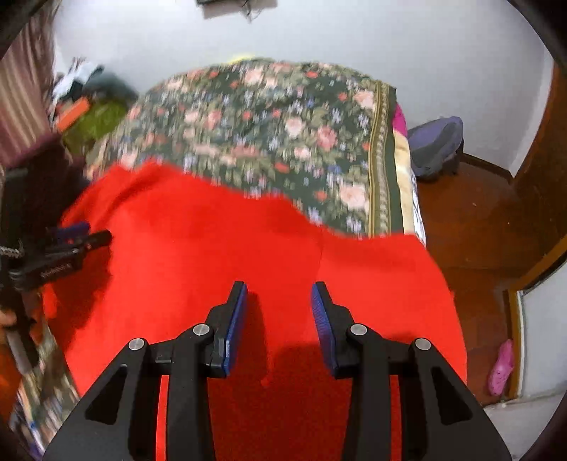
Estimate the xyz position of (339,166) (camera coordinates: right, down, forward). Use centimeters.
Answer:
(11.6, -12.5, 37.5)

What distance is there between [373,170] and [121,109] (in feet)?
5.546

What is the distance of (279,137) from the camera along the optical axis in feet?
1.355

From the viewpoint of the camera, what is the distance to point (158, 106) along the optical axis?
1.433 ft

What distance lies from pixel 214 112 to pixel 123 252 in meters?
0.393

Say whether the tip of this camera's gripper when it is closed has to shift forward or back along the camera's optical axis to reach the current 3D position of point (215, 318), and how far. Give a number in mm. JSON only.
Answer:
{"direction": "back", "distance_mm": 43}

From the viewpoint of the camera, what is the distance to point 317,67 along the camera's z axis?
1.304 ft

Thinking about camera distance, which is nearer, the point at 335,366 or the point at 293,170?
the point at 335,366

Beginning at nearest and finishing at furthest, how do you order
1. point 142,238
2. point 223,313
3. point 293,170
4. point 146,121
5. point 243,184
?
point 223,313
point 142,238
point 243,184
point 293,170
point 146,121

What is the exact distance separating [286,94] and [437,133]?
0.919m

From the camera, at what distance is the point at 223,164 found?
30.5 centimetres

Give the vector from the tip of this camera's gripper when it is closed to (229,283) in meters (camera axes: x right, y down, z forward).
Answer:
(-0.034, -0.003, 0.018)

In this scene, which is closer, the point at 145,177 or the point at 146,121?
the point at 145,177

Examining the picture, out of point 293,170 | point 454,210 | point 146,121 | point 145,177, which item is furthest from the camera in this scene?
point 454,210

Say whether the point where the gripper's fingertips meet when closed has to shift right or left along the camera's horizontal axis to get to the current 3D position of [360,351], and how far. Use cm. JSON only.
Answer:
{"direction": "right", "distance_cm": 2.9}

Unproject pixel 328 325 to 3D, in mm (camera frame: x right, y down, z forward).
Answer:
(22, 37, 82)

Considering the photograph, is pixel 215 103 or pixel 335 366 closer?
pixel 335 366

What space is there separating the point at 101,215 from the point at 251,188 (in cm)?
20.8

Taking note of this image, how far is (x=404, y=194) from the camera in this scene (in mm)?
352

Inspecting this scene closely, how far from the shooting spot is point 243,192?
0.286 m

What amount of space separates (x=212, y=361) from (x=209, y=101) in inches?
21.73

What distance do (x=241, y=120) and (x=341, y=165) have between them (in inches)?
9.01

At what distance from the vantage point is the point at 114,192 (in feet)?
0.722

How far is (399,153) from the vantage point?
1.335 feet

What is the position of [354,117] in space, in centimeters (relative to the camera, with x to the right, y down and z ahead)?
(16.8, -25.5, 39.9)

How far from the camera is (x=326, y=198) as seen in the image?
1.059 ft

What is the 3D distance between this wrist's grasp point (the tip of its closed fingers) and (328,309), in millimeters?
45
